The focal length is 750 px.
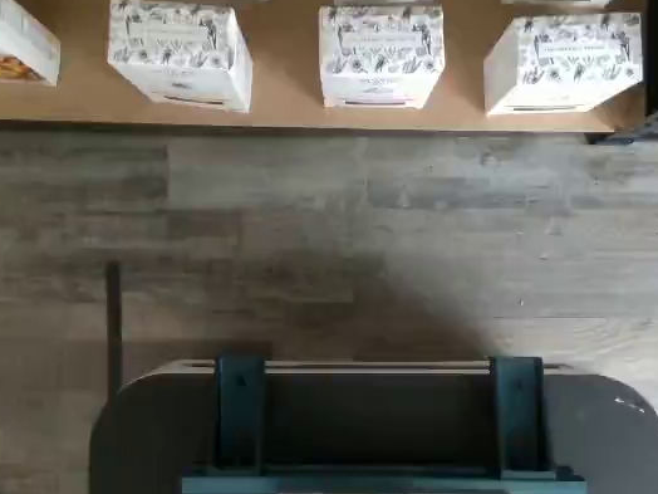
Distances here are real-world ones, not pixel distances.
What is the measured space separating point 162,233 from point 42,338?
0.213 meters

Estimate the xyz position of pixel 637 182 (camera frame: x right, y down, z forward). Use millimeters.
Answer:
(399, -83, 990)

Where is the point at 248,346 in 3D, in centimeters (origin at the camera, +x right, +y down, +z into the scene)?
(-10.7, 13.2, 100.0)

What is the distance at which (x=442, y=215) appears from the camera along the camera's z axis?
99.7cm

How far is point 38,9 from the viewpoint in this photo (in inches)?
37.15

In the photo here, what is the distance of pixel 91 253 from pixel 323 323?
323mm

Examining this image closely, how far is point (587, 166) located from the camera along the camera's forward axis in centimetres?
99.3

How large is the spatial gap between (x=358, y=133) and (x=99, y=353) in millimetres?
451

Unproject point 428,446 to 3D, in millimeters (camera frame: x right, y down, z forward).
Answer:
(87, 173, 656)

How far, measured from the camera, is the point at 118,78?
3.083 feet

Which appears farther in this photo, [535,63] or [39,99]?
[39,99]

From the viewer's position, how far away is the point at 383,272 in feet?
3.273

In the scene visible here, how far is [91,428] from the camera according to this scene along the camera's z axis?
100.5 cm

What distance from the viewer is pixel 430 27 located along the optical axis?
749 millimetres

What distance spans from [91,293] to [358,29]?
0.511m

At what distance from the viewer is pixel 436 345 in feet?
3.262

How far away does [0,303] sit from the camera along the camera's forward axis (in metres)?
1.011

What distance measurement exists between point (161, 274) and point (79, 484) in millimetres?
298

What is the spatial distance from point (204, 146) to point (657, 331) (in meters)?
0.639

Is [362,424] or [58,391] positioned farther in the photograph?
[58,391]
